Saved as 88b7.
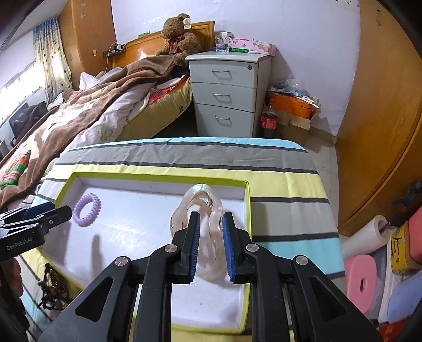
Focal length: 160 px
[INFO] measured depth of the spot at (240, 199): 0.192 m.
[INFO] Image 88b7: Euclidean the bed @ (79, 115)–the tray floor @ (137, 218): 0.886 m.
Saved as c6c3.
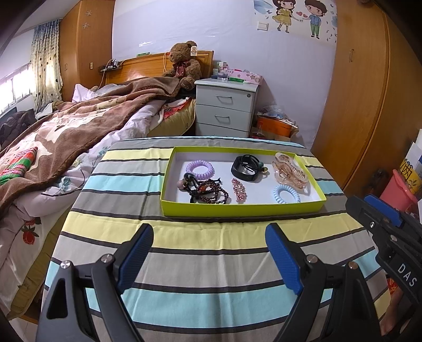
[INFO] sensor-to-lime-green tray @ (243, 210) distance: 0.226 m.
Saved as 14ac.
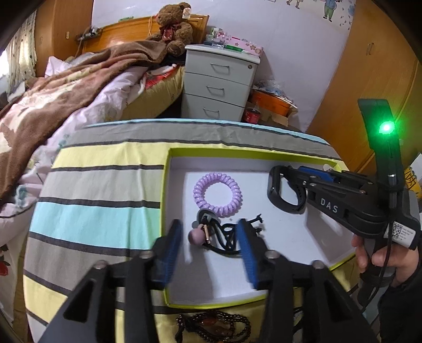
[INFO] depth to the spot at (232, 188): 0.181 m.
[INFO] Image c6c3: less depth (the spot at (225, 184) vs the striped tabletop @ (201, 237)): The striped tabletop @ (201, 237).
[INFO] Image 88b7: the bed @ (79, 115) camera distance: 0.645 m.
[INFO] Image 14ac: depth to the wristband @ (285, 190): 0.200 m.
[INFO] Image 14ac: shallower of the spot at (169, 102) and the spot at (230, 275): The spot at (230, 275).
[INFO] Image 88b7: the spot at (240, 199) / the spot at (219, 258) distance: 0.087 m.
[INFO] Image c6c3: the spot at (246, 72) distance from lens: 1.040 m.
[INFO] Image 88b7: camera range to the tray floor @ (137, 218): 0.181 m.
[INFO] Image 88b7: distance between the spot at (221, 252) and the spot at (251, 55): 0.968 m.
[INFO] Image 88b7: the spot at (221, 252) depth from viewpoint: 0.123 m.
